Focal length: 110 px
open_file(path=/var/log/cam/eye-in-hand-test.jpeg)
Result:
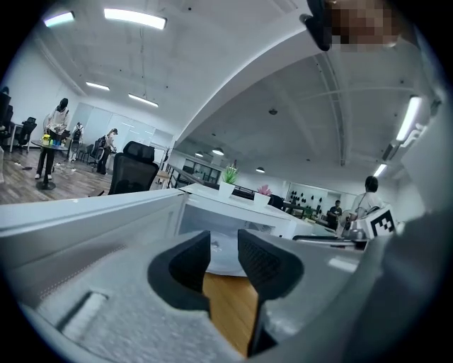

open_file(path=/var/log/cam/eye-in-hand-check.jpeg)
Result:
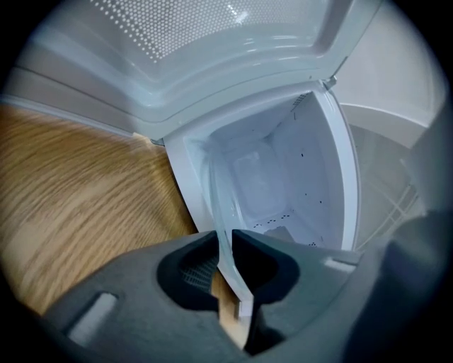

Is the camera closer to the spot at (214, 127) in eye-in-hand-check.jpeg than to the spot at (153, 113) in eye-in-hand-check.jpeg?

Nope

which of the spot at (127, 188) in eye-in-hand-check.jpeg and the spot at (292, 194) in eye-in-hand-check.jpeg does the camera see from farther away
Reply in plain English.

The spot at (292, 194) in eye-in-hand-check.jpeg, I'd say.

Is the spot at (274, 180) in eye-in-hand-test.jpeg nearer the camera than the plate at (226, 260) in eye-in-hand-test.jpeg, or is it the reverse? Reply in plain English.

the plate at (226, 260) in eye-in-hand-test.jpeg

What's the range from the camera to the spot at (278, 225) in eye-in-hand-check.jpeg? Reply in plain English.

It's about 0.305 meters away.

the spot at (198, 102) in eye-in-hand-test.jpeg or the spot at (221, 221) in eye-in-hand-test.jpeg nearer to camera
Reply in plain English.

The spot at (221, 221) in eye-in-hand-test.jpeg is closer.

